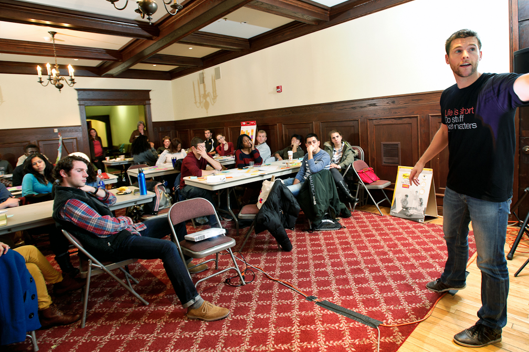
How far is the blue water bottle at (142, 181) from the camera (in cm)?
332.0
